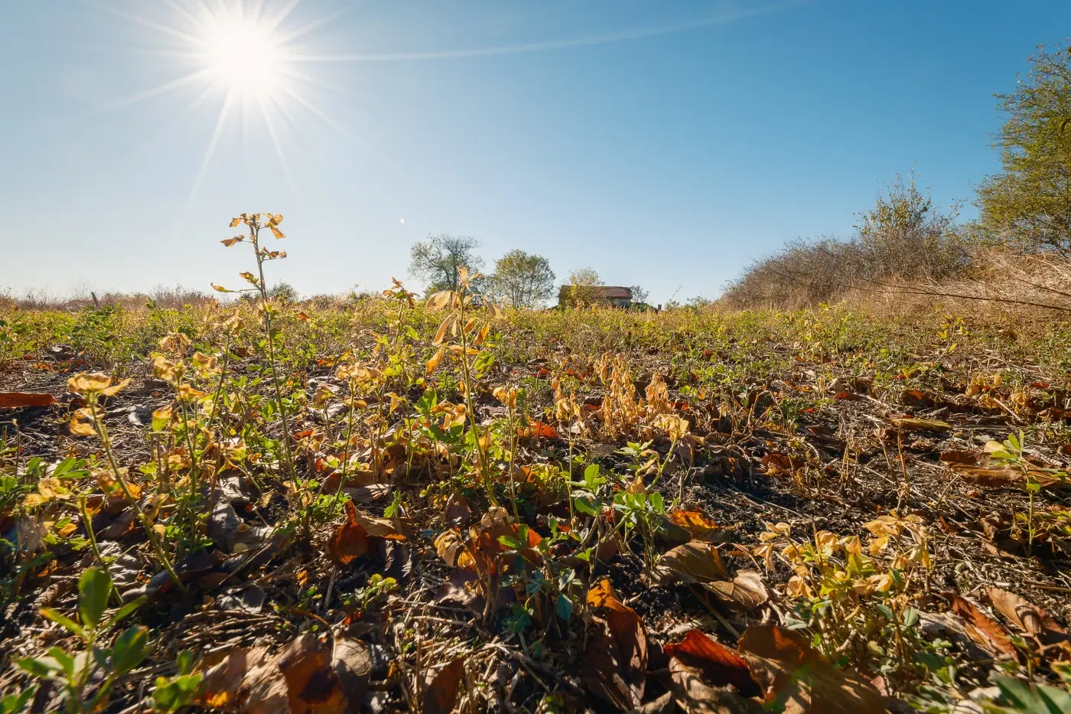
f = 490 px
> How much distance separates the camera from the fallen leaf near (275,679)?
35.1 centimeters
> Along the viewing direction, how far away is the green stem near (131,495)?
43.6 centimeters
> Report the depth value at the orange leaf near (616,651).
38.7 centimeters
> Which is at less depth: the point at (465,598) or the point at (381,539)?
the point at (465,598)
